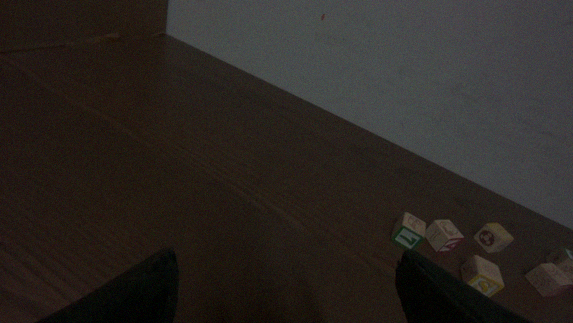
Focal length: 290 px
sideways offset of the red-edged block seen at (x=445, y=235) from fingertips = 19.8cm right
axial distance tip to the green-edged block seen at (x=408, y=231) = 20.9cm
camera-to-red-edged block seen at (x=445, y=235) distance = 36.4cm
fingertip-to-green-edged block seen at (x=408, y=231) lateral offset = 14.6cm right
